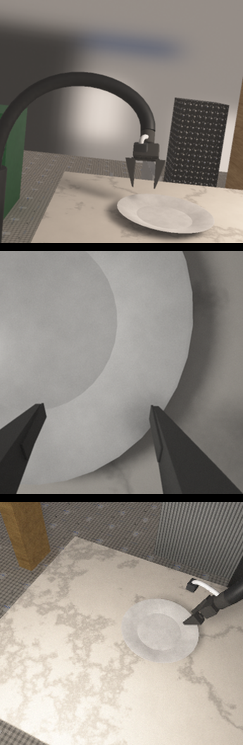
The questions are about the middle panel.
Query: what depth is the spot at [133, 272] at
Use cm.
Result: About 15.2 centimetres.
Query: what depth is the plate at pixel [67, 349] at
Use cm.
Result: About 16.3 centimetres.
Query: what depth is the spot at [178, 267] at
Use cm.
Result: About 14.1 centimetres.
